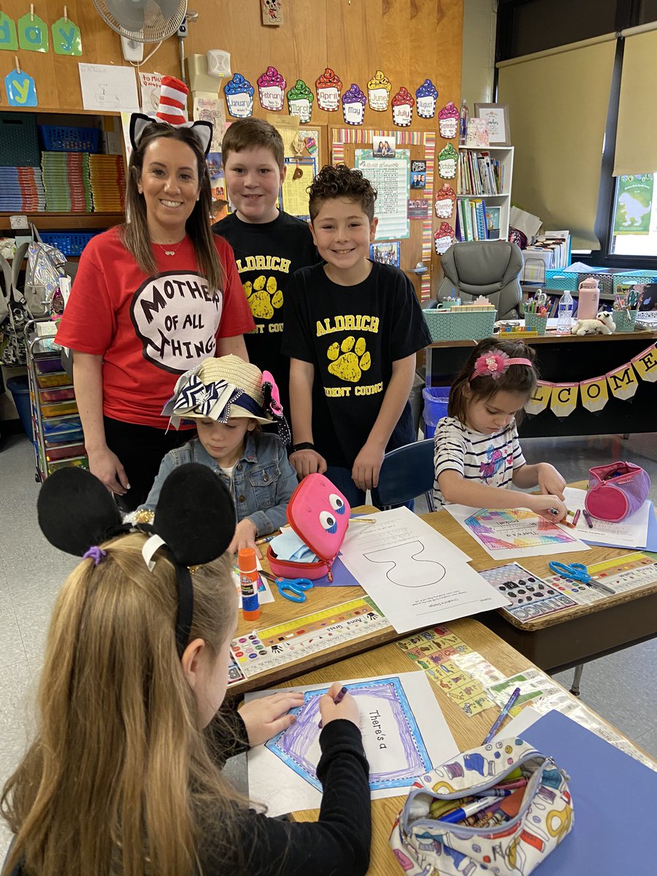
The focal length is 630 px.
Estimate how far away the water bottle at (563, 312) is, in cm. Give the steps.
Opposite edges: (566, 290), (564, 333)
Real size: about 25.7 cm
Apparent size = sqrt((566 - 564)^2 + (333 - 290)^2) = 43 px
Depth = focal length * real size / apparent size = 630 * 25.7 / 43 = 376.5 cm
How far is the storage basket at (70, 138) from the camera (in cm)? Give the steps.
Opposite edges: (40, 137), (101, 141)
Real size: about 38.2 cm
Apparent size = sqrt((101 - 40)^2 + (141 - 137)^2) = 61 px
Depth = focal length * real size / apparent size = 630 * 38.2 / 61 = 394.5 cm
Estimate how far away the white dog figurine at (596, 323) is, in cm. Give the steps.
Opposite edges: (571, 329), (615, 326)
Real size: about 23.3 cm
Apparent size = sqrt((615 - 571)^2 + (329 - 326)^2) = 44 px
Depth = focal length * real size / apparent size = 630 * 23.3 / 44 = 333.6 cm
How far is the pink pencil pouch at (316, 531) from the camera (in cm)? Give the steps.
Opposite edges: (322, 474), (289, 578)
Real size: about 22.1 cm
Apparent size = sqrt((322 - 289)^2 + (578 - 474)^2) = 109 px
Depth = focal length * real size / apparent size = 630 * 22.1 / 109 = 127.7 cm
